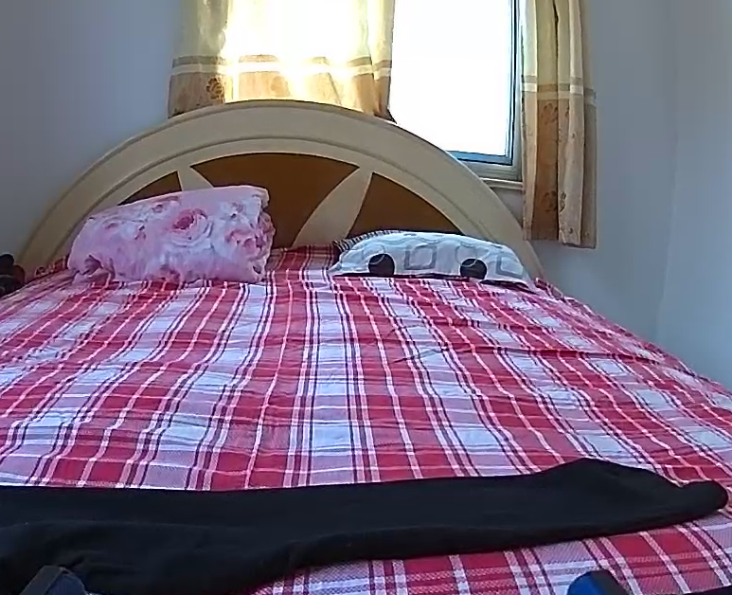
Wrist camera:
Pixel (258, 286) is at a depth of 1.46 metres.
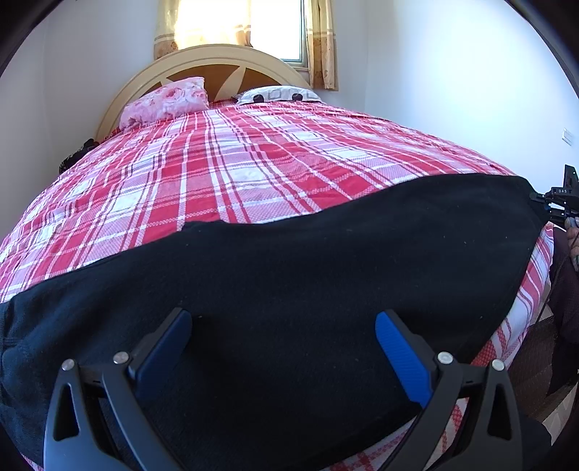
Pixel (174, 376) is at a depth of 0.08 metres.
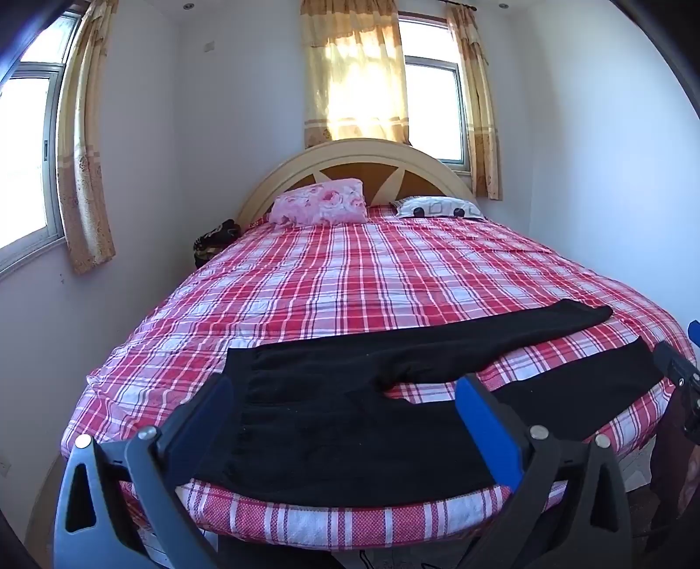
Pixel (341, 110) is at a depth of 1.63 metres.
